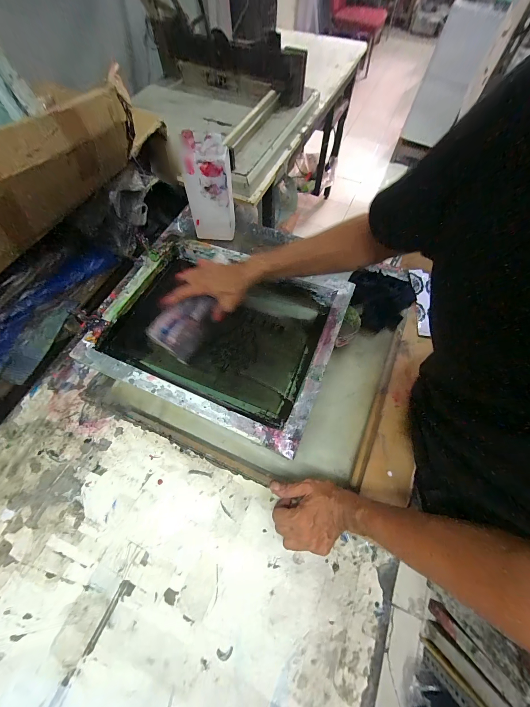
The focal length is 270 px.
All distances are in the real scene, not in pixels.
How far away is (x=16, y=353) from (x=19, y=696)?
646 millimetres

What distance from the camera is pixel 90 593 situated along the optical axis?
38.8 cm

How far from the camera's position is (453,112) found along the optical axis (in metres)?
1.619

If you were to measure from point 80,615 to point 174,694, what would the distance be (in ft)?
0.534

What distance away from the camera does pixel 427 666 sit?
878 millimetres

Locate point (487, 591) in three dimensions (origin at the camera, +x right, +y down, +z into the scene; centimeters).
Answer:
(19.2, 20.6, 23.2)

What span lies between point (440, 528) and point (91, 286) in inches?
37.89

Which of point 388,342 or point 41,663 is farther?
point 388,342

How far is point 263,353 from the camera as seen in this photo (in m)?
0.524

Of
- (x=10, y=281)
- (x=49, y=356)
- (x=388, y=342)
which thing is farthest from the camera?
(x=49, y=356)

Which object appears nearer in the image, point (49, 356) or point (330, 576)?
point (330, 576)

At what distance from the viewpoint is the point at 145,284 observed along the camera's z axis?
58.1 centimetres

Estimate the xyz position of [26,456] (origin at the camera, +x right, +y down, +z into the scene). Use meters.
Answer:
(-0.408, 0.177, 0.459)

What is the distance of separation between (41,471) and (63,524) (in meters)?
0.097

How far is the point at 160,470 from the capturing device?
460 mm

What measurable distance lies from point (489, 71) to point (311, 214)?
107.3 cm

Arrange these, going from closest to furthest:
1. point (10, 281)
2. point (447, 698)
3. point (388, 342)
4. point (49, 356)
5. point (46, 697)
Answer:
1. point (46, 697)
2. point (388, 342)
3. point (10, 281)
4. point (49, 356)
5. point (447, 698)

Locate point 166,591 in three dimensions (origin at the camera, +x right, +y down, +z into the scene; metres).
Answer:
(-0.144, 0.348, 0.393)

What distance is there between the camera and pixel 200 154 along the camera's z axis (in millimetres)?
517

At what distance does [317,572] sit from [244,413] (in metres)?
0.261

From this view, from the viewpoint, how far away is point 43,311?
729 millimetres

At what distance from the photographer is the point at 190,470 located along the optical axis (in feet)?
1.512
